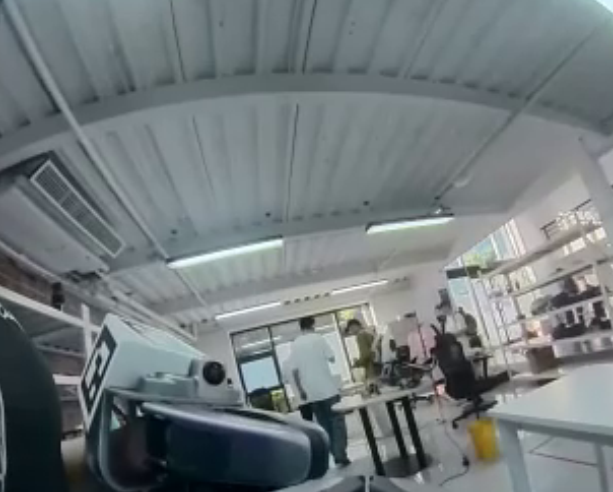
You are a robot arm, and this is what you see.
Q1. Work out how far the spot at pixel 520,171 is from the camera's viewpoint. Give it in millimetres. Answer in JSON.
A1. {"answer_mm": 3549}

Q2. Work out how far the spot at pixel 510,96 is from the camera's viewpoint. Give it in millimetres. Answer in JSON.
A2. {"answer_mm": 2310}

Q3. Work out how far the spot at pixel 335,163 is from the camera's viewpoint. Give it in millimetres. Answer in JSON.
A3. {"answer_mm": 2977}

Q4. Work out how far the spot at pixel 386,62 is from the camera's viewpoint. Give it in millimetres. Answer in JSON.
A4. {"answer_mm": 1997}

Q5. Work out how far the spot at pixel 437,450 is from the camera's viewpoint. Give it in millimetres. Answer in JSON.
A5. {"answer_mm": 2354}

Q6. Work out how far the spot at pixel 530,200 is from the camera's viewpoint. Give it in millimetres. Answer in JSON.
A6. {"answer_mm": 3897}

